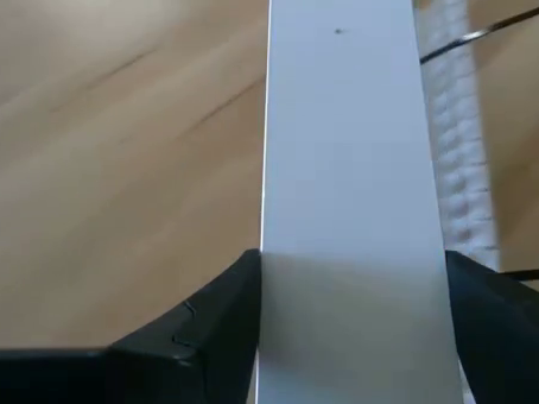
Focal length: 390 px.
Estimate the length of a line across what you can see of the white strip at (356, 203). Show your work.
True span: about 4.5 cm
Edge pixels: (264, 203), (436, 203)
Span in pixels = 436 - 264 = 172 px
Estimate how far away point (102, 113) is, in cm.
22.9
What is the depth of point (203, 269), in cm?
19.7
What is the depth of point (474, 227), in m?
0.223
